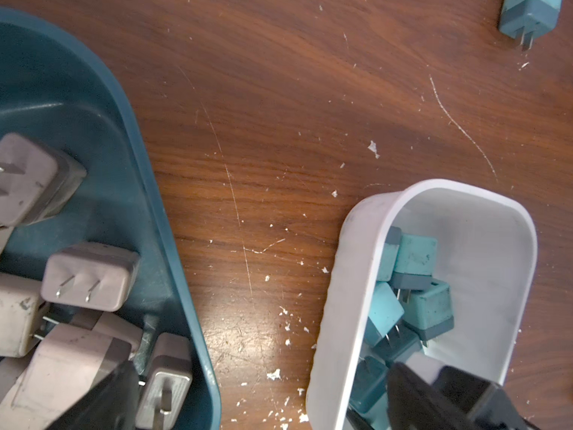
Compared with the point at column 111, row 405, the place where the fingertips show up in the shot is higher.
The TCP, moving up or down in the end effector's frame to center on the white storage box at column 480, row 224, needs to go 2.6 centimeters down.
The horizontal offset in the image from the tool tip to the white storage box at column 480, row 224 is 20.4 centimeters right.
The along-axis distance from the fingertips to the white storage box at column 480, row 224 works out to 13.8 centimeters.
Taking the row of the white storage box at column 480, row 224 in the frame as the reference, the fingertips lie below it.
